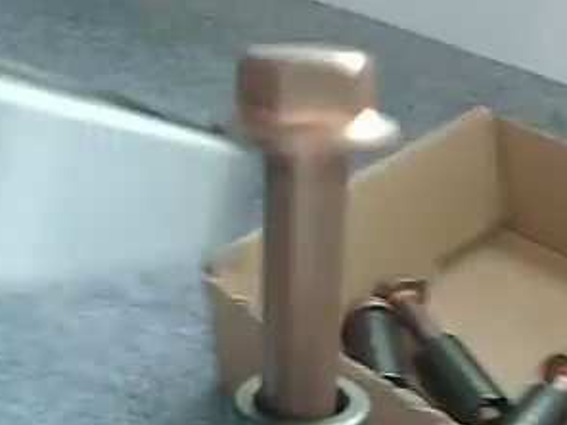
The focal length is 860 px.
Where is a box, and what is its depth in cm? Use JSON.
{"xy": [550, 247], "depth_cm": 36.1}
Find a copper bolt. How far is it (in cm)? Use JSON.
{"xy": [305, 98], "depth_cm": 8.9}
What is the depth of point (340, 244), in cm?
9.8
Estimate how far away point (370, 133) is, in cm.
9.2
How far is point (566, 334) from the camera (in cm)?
32.1
